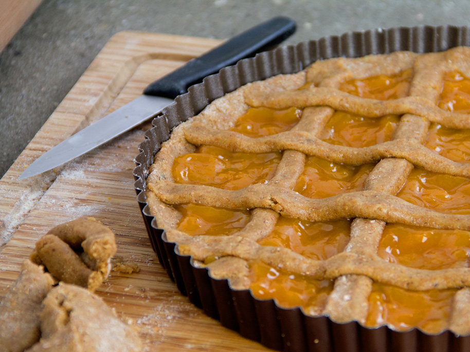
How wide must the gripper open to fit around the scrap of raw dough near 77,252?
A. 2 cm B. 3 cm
B
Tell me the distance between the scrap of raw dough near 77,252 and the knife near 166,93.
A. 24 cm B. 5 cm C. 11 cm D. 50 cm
C
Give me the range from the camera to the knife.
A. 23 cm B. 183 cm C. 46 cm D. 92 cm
C
